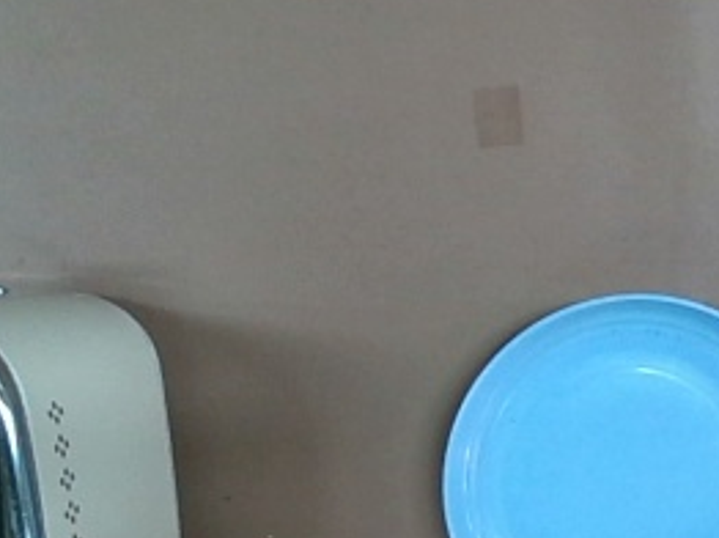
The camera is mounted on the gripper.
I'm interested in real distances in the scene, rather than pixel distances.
What distance is there between the spot at (629, 20) and the spot at (366, 528)? Answer in a sentence.
=> It's about 29 centimeters.
If I'm looking through this camera, how far away is the spot at (179, 251)? Tell me briefly.
=> Depth: 57 centimeters.
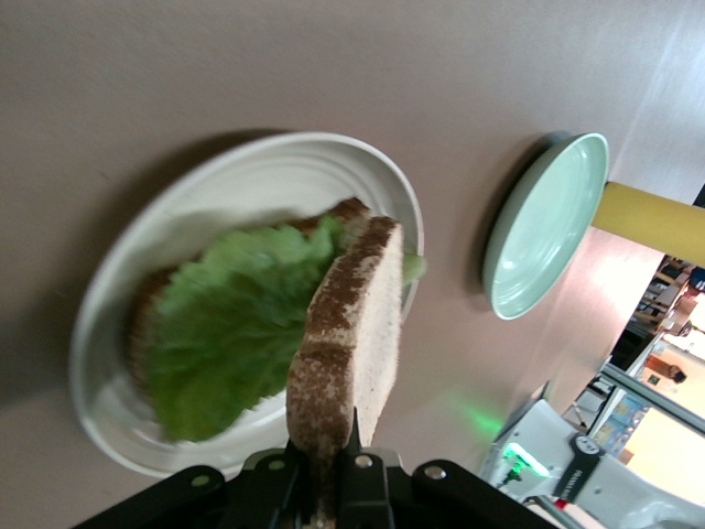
What distance is there between the spot at (79, 207) and the spot at (234, 86)? Answer in a sentence.
=> It's about 8 centimeters.
If I'm looking through this camera, how far away is the spot at (79, 207)? Tell me briefly.
=> Depth: 16 centimeters.
